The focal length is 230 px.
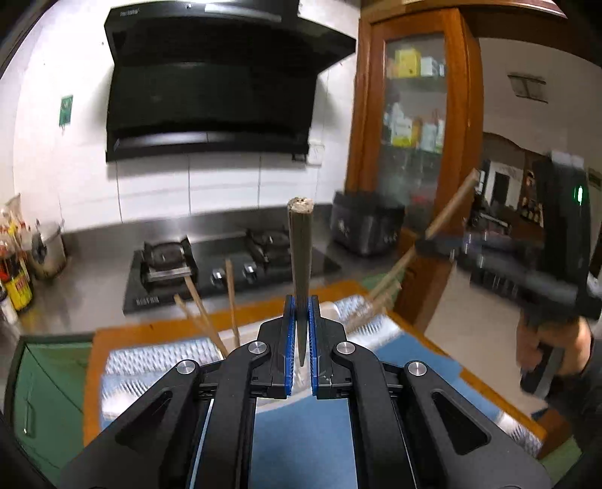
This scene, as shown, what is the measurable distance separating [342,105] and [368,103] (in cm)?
14.2

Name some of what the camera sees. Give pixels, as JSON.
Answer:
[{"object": "blue cloth", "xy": [301, 443]}, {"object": "upright chopstick", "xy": [301, 256]}]

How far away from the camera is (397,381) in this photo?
0.065 m

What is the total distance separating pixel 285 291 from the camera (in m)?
0.687

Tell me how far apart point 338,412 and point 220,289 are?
486mm

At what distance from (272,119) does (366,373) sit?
3.269ft

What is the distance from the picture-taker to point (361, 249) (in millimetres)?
936

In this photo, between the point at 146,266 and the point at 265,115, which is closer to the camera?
the point at 146,266

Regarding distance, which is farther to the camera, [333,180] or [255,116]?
[333,180]

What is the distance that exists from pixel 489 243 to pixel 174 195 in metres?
1.024

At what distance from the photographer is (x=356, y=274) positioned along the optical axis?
32.16 inches

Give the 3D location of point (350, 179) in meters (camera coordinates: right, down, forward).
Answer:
(0.266, -0.365, 1.270)

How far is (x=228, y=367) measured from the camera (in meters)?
0.066

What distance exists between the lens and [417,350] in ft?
1.434

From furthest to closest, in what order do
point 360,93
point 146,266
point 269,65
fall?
point 360,93, point 269,65, point 146,266

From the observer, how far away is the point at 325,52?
26.17 inches

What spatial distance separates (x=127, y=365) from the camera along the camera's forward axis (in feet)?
1.025

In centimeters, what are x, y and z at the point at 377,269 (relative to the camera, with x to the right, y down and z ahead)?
(28.8, 10.1, 86.9)
